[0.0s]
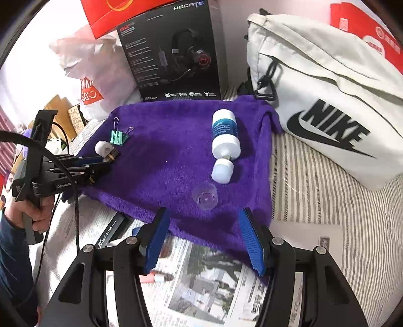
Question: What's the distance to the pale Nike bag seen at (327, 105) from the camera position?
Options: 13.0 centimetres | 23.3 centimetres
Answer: 13.0 centimetres

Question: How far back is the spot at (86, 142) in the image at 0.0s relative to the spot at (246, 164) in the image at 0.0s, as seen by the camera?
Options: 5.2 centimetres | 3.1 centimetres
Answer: 5.2 centimetres

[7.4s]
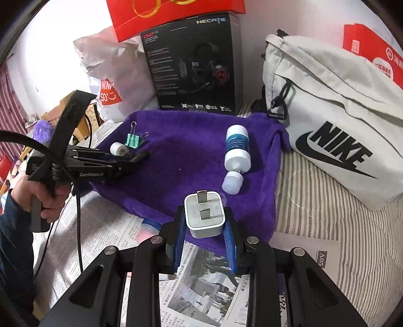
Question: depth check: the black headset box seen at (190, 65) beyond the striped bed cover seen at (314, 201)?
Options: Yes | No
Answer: Yes

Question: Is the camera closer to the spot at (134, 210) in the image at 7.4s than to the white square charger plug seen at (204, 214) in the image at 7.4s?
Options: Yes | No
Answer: No

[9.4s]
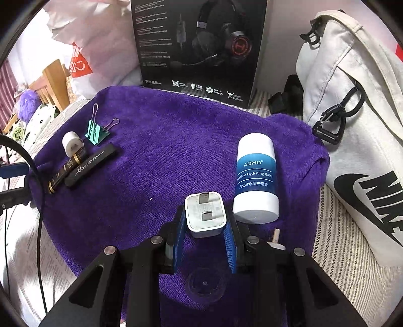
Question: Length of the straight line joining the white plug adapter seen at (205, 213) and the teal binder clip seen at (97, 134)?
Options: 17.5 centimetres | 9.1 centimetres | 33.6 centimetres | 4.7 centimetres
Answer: 17.5 centimetres

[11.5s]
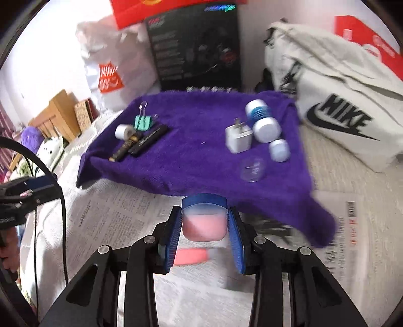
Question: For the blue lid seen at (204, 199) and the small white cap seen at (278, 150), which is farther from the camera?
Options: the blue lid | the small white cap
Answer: the small white cap

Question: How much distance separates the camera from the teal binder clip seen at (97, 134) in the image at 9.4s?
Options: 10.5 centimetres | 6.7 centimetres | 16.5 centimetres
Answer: 16.5 centimetres

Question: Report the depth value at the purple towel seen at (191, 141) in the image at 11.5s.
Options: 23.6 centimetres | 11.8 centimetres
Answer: 23.6 centimetres

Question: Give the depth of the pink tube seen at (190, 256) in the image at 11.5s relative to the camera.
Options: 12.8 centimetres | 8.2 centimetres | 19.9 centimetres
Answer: 12.8 centimetres

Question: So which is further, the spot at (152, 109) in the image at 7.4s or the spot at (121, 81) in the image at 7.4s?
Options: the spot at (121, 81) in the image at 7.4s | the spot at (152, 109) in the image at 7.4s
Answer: the spot at (152, 109) in the image at 7.4s

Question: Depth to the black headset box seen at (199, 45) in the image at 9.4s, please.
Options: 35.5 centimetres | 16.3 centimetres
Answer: 16.3 centimetres

